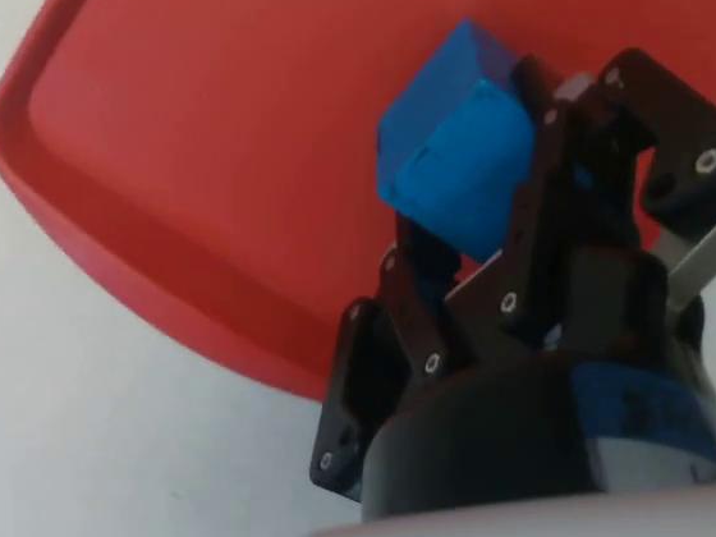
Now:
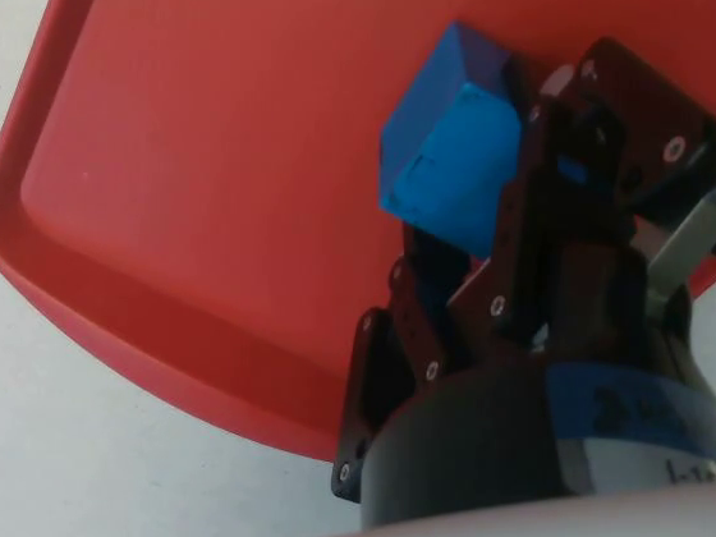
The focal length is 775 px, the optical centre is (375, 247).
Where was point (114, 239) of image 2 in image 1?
[119, 159]
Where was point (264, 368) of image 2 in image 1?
[251, 302]
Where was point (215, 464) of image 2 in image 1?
[181, 405]
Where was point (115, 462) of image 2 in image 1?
[79, 398]
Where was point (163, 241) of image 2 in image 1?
[167, 165]
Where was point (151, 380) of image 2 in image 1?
[142, 302]
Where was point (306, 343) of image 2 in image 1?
[293, 281]
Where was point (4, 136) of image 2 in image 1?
[29, 39]
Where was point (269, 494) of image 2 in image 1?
[231, 439]
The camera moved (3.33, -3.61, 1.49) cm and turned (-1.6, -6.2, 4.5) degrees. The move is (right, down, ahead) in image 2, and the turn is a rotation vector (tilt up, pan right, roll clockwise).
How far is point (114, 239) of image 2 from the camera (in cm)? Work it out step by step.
Match in image 1: (119, 159)
Lens distortion: small
With the camera's turn undone = (119, 159) rotated by (1.6, 6.2, -4.5) degrees = (202, 157)
Parallax in x = 202 - 114 = 88 px
Pixels from centre = 202 - 375 = -173 px
Depth = (focal length · move right - pixels from centre · move ahead) / parallax = (775 · 3.33 - (-173) · 1.49) / 88 = (2580.75 - (-257.77)) / 88 = 2838.52 / 88 = 32.3 cm
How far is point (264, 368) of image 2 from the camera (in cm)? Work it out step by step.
Match in image 1: (251, 302)
Lens distortion: small
With the camera's turn undone = (251, 302) rotated by (1.6, 6.2, -4.5) degrees = (340, 286)
Parallax in y = 286 - 368 = -82 px
Pixels from centre = 286 - 247 = 39 px
Depth = (focal length · move down - pixels from centre · move ahead) / parallax = (775 · (-3.61) - 39 · 1.49) / (-82) = (-2797.75 - 58.11) / (-82) = -2855.86 / (-82) = 34.8 cm
